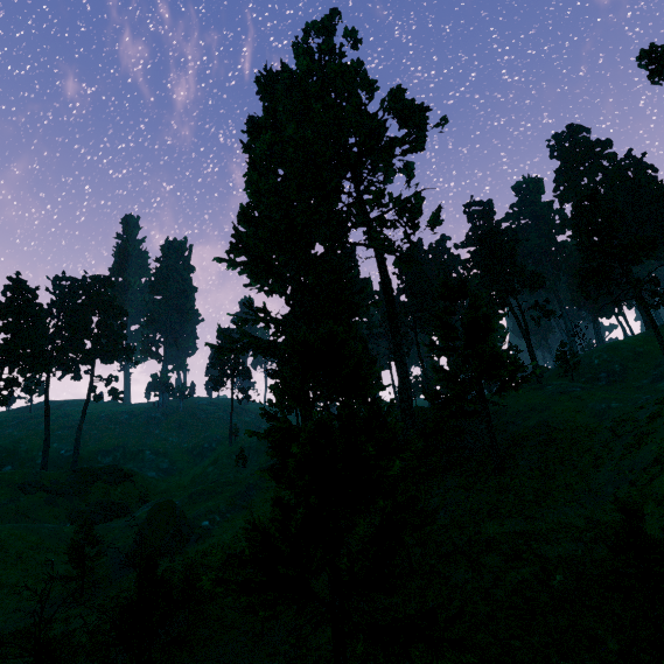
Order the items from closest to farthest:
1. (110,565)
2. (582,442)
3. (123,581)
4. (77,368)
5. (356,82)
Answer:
(582,442) → (123,581) → (110,565) → (356,82) → (77,368)

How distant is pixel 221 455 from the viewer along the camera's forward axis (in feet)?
226

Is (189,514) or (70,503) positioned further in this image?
(70,503)

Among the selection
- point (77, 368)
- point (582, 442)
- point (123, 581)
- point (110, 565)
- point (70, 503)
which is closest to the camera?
point (582, 442)

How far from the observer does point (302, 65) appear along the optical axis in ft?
148

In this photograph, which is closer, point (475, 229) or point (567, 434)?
point (567, 434)

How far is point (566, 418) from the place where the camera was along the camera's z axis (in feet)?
111

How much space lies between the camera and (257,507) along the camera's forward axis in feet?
137

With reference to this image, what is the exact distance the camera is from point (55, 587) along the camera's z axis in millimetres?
32237

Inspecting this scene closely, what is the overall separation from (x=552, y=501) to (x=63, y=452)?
7909 centimetres

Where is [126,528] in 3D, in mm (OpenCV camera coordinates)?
(-23135, 22105, 41621)

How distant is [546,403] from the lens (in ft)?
127

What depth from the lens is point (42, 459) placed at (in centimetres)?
5985

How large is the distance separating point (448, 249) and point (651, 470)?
66.3 m

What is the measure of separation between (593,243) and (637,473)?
102ft

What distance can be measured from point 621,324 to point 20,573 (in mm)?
92978

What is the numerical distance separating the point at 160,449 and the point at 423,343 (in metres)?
62.0

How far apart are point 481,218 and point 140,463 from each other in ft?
257

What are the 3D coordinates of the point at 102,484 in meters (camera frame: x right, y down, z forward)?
(-34.68, 23.09, 55.87)

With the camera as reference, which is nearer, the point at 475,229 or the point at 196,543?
the point at 196,543

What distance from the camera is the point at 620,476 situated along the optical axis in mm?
21322

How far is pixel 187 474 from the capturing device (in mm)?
66396

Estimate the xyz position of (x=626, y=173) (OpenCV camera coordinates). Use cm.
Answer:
(5254, -2832, 6735)
